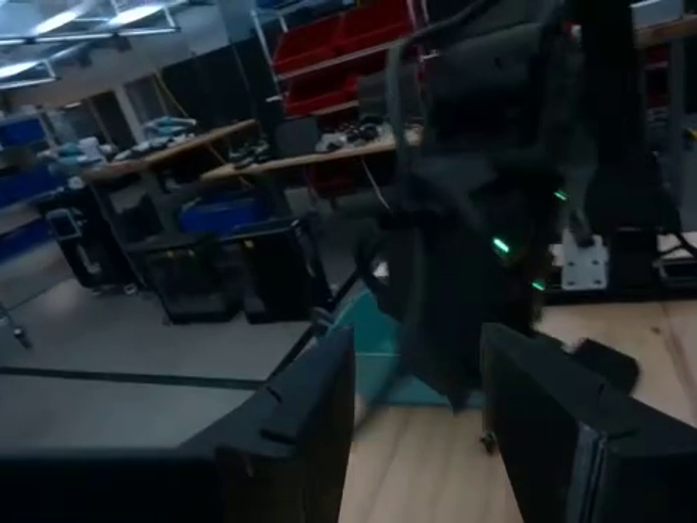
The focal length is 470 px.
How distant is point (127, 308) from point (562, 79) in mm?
3703

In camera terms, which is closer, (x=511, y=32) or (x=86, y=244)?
(x=511, y=32)

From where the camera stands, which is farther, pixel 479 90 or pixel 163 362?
pixel 163 362

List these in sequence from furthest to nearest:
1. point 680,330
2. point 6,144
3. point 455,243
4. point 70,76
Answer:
point 70,76
point 6,144
point 680,330
point 455,243

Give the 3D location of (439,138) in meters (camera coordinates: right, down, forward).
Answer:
(0.052, -0.069, 0.265)

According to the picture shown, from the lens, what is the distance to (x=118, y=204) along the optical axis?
3589mm

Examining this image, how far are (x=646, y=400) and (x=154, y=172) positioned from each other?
3.392m

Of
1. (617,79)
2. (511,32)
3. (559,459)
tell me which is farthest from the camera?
(617,79)

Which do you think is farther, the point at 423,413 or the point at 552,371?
the point at 423,413

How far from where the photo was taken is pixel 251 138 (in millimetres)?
3596

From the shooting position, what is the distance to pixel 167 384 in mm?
2348

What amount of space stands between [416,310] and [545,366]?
0.500 feet

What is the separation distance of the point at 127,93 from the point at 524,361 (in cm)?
529.9

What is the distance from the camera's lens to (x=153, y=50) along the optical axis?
468.2 centimetres

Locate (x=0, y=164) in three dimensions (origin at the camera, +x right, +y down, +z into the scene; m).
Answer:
(-3.265, -0.908, 4.530)

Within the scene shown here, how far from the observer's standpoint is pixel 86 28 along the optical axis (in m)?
4.835

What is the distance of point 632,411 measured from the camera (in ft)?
0.207

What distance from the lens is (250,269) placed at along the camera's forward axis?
254.0 centimetres

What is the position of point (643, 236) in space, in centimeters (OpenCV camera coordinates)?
(34.8, -3.0, 53.5)

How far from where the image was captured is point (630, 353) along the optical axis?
0.471m

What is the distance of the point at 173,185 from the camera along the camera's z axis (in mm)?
3584

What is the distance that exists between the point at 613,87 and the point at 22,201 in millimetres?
5307

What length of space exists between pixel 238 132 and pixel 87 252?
1.494 metres
